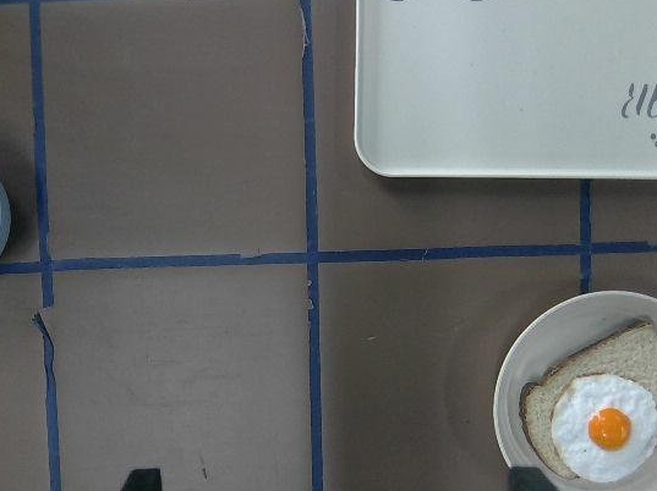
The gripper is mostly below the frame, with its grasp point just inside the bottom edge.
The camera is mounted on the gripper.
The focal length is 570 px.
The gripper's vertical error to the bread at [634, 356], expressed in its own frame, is 4 centimetres down.
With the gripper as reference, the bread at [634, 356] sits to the right.
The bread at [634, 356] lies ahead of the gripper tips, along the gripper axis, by 32 centimetres.
